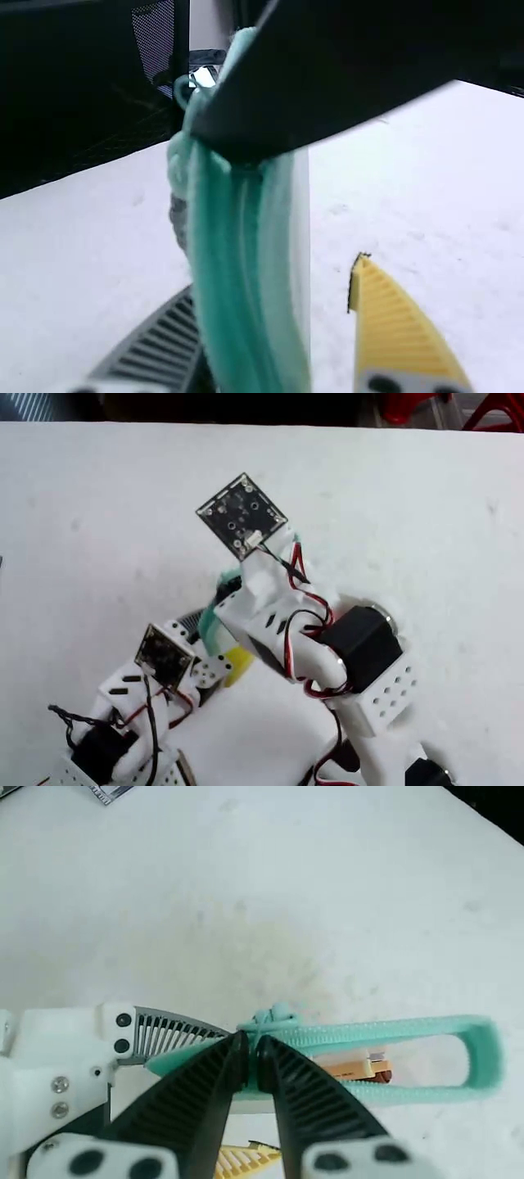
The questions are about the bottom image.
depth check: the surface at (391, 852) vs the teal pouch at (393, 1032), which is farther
the surface at (391, 852)
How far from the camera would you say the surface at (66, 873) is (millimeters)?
about 379 millimeters
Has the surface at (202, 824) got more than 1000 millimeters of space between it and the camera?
no
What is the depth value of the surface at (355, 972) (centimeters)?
about 37.0 centimeters
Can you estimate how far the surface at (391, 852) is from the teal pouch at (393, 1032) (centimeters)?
about 31.5 centimeters
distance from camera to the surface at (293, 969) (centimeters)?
about 36.7 centimeters
